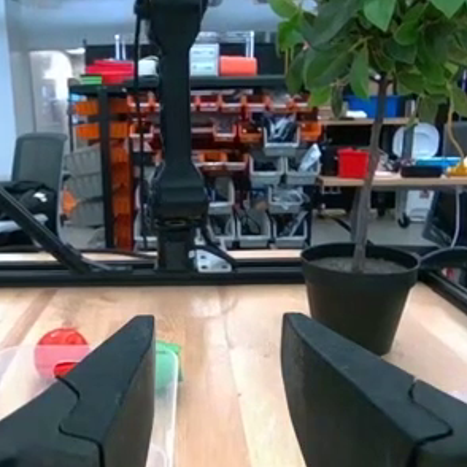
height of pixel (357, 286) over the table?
Relative to the table, the height of pixel (357, 286) is 8.3 centimeters.
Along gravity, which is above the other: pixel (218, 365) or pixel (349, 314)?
The one that's higher is pixel (349, 314).
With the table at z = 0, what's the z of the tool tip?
The fingertips are 21.9 centimeters off the table.
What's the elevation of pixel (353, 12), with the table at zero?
Pixel (353, 12) is 32.1 centimeters above the table.
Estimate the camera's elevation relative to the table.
The lens's height over the table is 26.9 centimeters.
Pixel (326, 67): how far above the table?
Measured up from the table, pixel (326, 67) is at 28.4 centimeters.
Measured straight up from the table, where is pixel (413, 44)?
Measured up from the table, pixel (413, 44) is at 29.8 centimeters.
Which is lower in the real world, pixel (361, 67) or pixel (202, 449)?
Of pixel (361, 67) and pixel (202, 449), pixel (202, 449) is lower.
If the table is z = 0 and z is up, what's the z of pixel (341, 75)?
Pixel (341, 75) is 27.7 centimeters above the table.
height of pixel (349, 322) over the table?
Pixel (349, 322) is 4.2 centimeters above the table.
